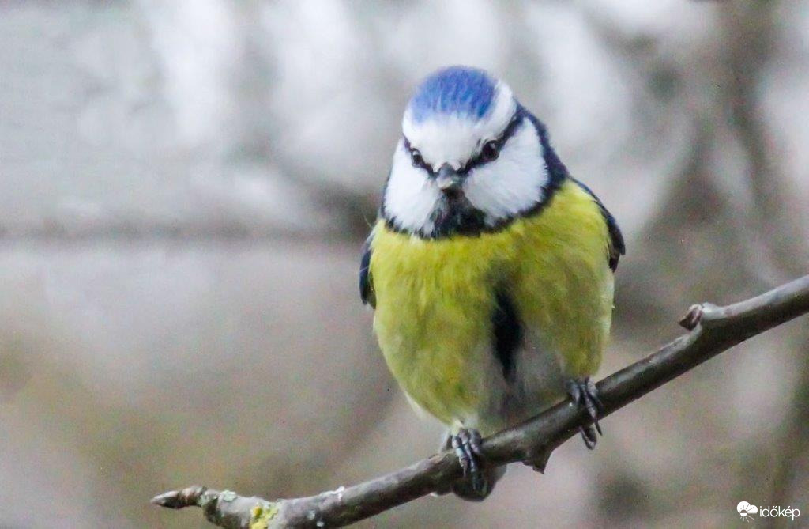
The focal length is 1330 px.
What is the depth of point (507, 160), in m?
0.249
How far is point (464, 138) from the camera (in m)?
0.239
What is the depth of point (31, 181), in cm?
32.2
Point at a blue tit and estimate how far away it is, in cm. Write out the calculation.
Position in the image: (486, 267)
Edges: (464, 66), (490, 491)
Size in the image = sqrt((490 - 464)**2 + (491 - 66)**2) = 426 px
Real size ~ 8.0 cm
Depth = focal length * real size / size in the image = 1330 * 8.0 / 426 = 25.0 cm
